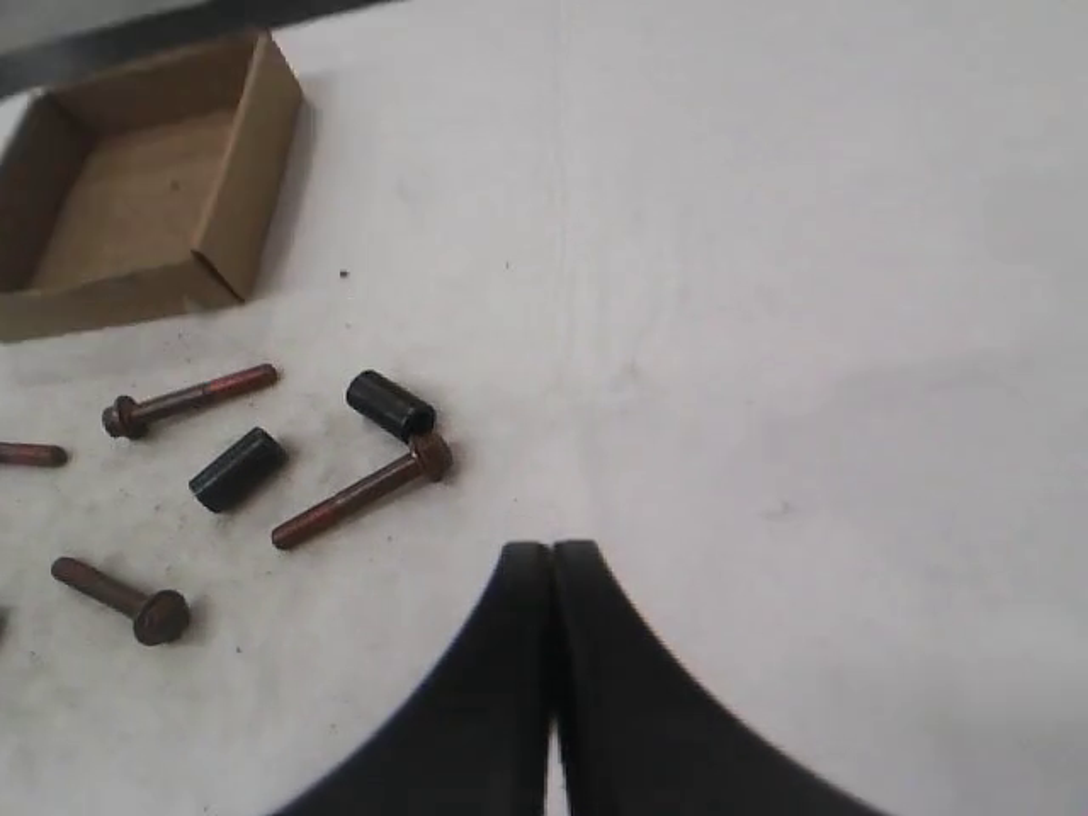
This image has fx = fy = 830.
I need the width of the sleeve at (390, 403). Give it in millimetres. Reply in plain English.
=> The physical width of the sleeve at (390, 403) comes out to 17 millimetres.
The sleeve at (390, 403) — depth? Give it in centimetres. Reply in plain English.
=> The estimated depth of the sleeve at (390, 403) from the camera is 32.4 centimetres.
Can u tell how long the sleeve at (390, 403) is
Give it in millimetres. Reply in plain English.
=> Lengthwise, the sleeve at (390, 403) comes in at around 38 millimetres.
